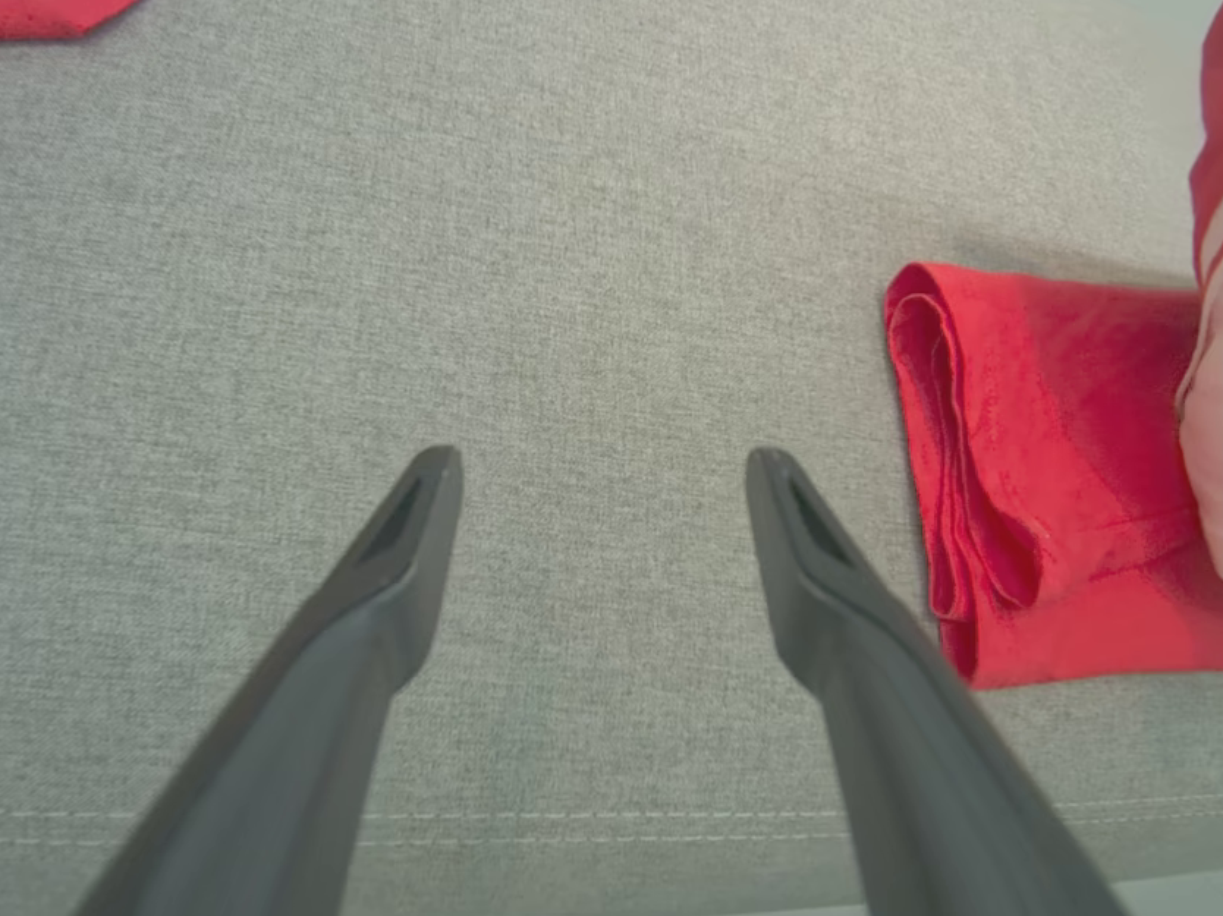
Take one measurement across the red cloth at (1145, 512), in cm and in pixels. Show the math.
Physical size: about 13.7 cm
Edges: (1128, 288), (1158, 670)
Apparent size = sqrt((1158 - 1128)^2 + (670 - 288)^2) = 383 px
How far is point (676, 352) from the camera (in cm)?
21.8
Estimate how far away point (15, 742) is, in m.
0.15
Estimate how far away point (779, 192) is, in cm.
25.3
